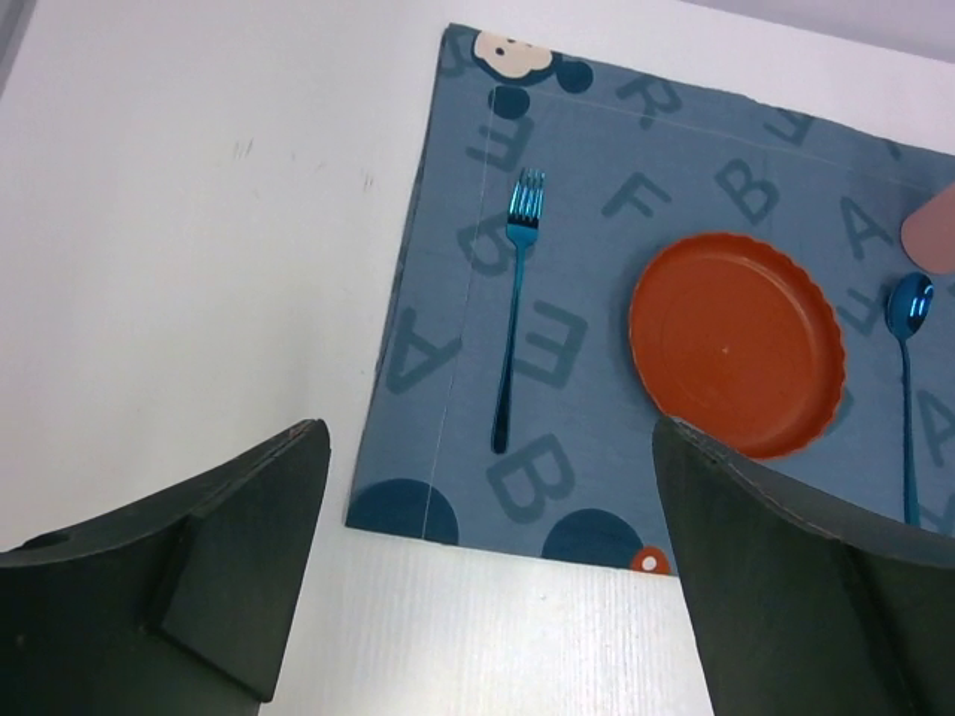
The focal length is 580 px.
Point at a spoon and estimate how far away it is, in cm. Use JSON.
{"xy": [907, 375], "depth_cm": 46.7}
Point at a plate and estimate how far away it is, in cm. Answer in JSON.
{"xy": [733, 340], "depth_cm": 44.3}
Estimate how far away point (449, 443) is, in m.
0.39
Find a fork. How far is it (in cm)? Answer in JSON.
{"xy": [514, 306], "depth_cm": 42.1}
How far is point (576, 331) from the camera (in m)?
0.42
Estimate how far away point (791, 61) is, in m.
0.55
